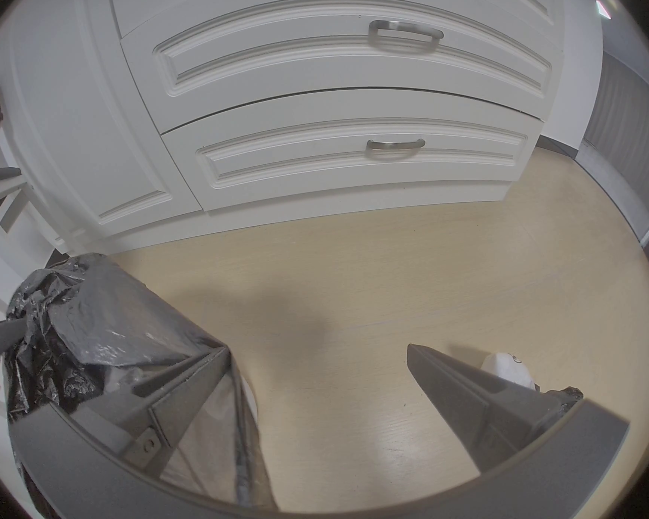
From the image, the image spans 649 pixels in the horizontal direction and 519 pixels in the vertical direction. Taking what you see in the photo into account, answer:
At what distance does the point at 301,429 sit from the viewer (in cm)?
21.8

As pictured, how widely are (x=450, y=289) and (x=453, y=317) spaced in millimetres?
53

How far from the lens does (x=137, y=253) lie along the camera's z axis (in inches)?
16.84

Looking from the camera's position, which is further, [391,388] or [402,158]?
[402,158]

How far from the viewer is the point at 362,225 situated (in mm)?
418

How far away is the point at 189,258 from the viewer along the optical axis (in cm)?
40.1

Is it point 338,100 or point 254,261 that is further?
point 254,261

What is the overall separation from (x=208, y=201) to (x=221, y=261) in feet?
0.43

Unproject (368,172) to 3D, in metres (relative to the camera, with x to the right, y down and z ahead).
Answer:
(0.085, -0.164, 0.345)

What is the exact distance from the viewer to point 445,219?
0.41 metres

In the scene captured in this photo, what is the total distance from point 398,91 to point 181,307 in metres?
0.55

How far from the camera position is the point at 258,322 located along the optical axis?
312mm

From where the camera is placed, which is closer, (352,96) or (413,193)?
(352,96)

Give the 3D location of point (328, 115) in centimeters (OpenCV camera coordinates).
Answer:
(0.9, -22.0, 25.3)

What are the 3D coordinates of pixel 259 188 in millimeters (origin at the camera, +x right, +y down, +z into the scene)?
(-125, -136, 346)

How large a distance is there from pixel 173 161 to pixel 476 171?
628mm

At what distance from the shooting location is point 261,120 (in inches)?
9.63

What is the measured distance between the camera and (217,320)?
31.7 centimetres

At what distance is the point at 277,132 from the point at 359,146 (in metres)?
0.14

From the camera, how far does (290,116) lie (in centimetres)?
24.8

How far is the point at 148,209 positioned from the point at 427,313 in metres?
0.61
